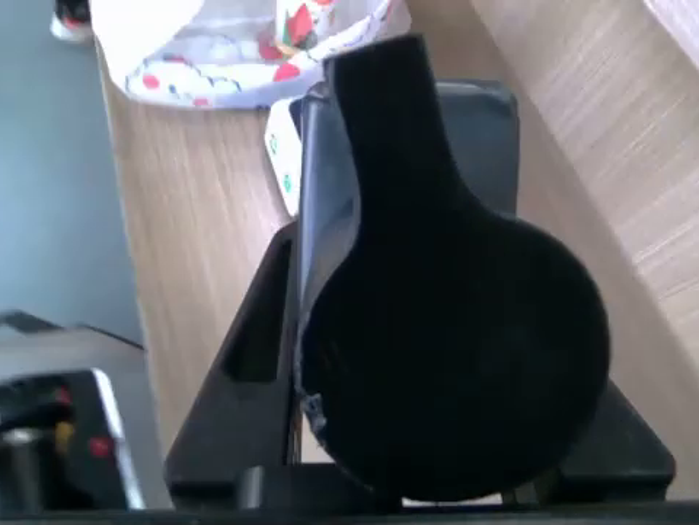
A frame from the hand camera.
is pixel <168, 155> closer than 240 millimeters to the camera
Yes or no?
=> No
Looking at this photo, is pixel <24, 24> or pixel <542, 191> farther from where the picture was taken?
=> Seen from the camera, of pixel <24, 24> and pixel <542, 191> the further one is pixel <24, 24>.
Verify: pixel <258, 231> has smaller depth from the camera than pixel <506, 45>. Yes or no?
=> Yes
